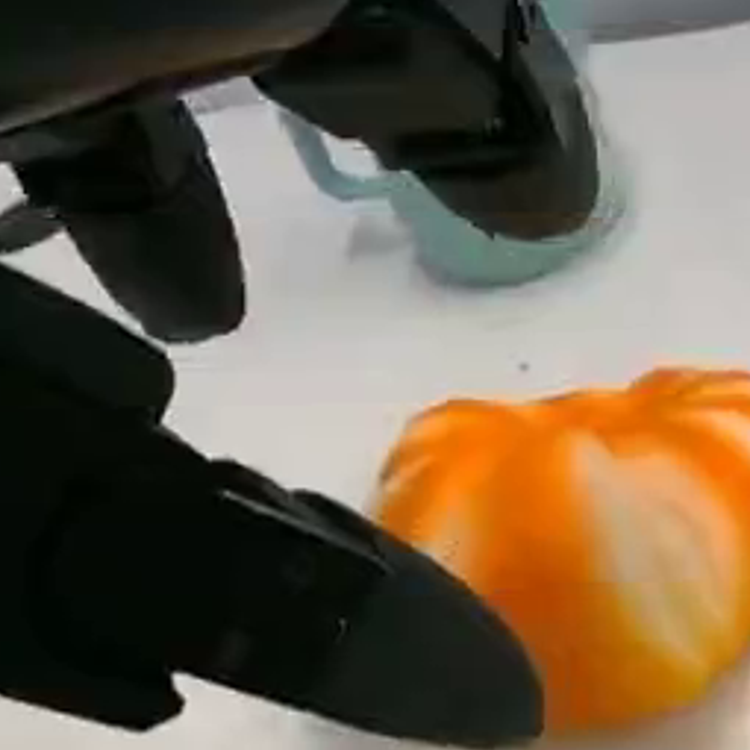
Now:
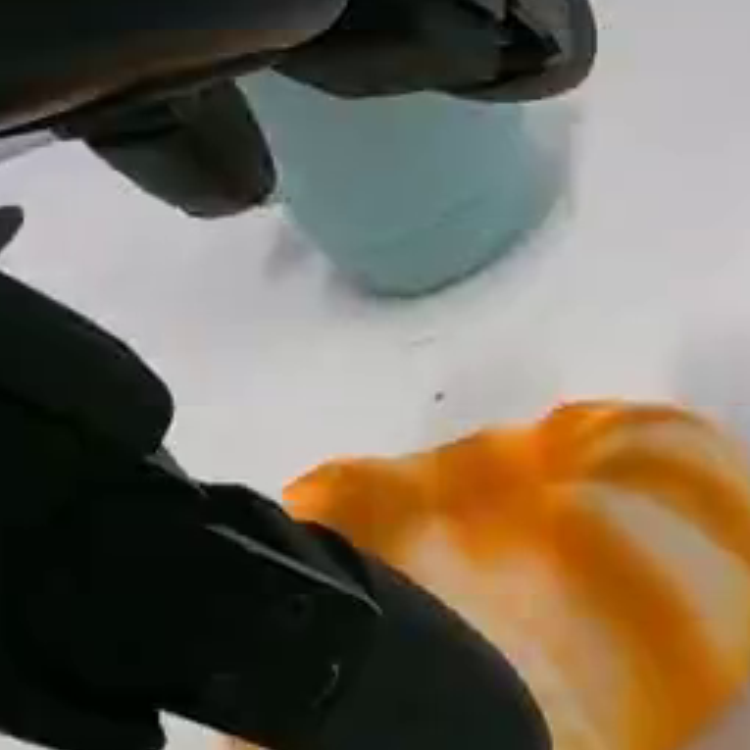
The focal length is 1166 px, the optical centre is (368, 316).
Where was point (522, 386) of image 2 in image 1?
[602, 361]
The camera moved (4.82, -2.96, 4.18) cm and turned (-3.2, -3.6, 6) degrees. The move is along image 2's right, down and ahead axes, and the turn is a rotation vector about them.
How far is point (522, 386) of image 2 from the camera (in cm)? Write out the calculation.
Same point in image 1: (602, 361)
Lens distortion: small
Corrected for the turn = (602, 361) rotated by (3.2, 3.6, -6) degrees = (679, 267)
Shift in x = 679 - 522 = 157 px
Pixels from centre = 679 - 368 = 311 px
Depth = (focal length * move right - pixels from centre * move ahead) / shift = (1166 * 4.82 - 311 * 4.18) / 157 = (5620.12 - 1299.98) / 157 = 4320.14 / 157 = 27.5 cm
